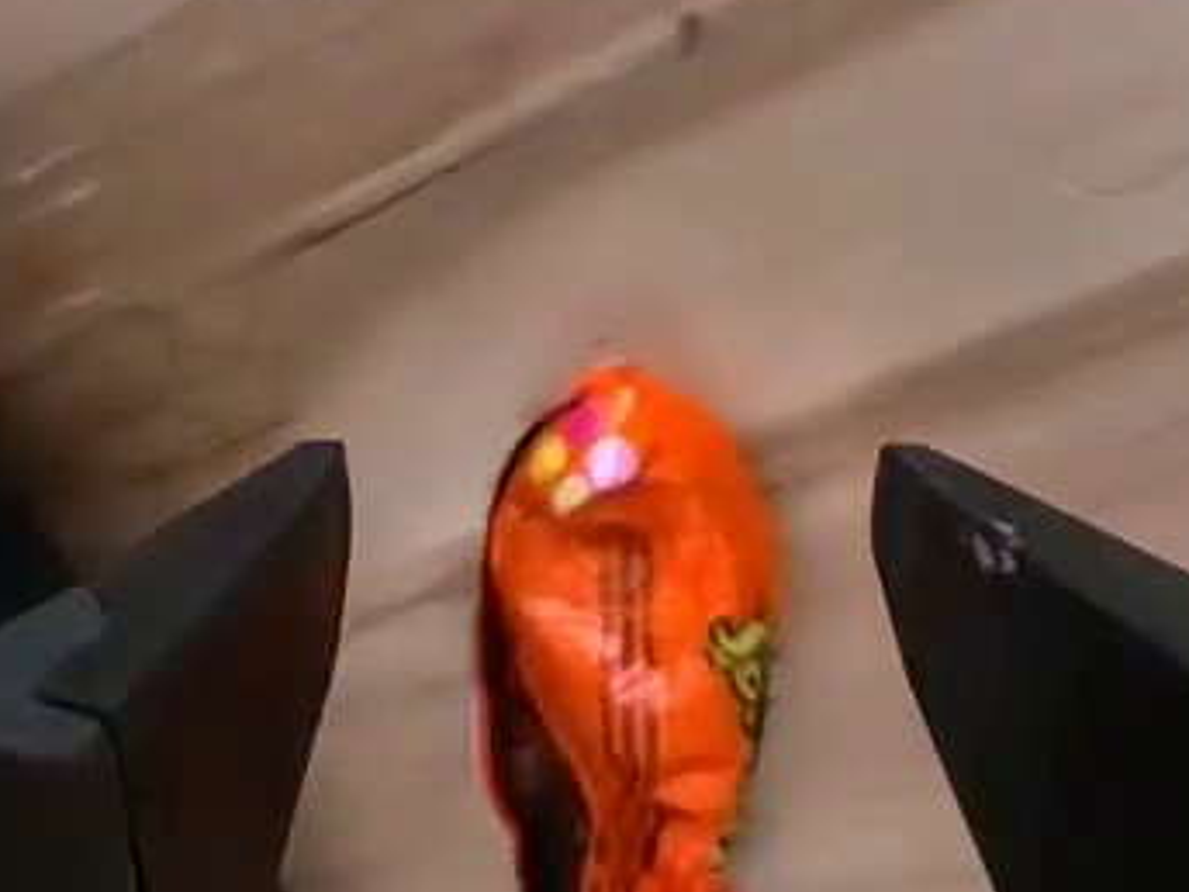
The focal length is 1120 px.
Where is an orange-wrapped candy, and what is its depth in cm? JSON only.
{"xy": [634, 561], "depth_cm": 11.4}
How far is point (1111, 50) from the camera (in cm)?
10.4
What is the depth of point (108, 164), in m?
0.126
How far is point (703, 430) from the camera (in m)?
0.119
